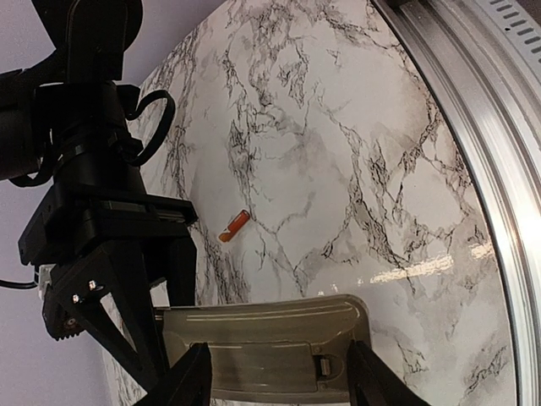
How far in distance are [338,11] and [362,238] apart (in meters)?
0.26

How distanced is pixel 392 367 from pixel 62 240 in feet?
0.75

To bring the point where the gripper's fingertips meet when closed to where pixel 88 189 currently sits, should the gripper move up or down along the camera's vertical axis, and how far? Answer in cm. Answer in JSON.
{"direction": "up", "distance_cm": 6.2}

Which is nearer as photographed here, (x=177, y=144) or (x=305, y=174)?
(x=305, y=174)

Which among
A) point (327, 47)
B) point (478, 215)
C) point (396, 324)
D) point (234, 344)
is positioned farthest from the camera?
point (327, 47)

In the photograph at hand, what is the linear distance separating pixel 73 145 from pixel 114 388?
0.58 meters

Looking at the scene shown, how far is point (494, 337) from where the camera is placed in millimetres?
143

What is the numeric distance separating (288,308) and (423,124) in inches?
7.18

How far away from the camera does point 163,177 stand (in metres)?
0.42

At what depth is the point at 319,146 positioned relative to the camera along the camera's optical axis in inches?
10.15

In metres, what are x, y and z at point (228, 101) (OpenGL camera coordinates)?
(-0.062, 0.142, -0.355)

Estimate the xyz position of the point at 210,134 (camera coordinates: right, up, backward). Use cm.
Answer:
(-8.6, 9.9, -36.4)

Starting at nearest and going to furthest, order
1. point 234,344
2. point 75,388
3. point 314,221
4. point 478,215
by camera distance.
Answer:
point 234,344
point 478,215
point 314,221
point 75,388

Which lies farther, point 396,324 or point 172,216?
point 396,324

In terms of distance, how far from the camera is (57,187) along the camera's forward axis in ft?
0.32

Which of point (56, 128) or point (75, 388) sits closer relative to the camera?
point (56, 128)

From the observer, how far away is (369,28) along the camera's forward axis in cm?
24.3

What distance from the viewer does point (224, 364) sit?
0.11m

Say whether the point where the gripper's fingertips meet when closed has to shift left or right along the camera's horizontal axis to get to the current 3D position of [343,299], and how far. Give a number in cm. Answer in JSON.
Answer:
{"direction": "right", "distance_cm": 2.4}

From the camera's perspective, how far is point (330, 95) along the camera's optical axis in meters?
0.26

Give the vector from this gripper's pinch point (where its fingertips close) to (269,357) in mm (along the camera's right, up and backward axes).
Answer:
(-4, -5, -9)

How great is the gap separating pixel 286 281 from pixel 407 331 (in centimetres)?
11.6

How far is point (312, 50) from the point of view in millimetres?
284

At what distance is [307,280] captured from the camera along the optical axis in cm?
24.3

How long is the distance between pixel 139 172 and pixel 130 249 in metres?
0.07

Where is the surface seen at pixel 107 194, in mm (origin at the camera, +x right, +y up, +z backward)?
(-80, 7, -120)

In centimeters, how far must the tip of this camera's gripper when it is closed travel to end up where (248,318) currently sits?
2.2
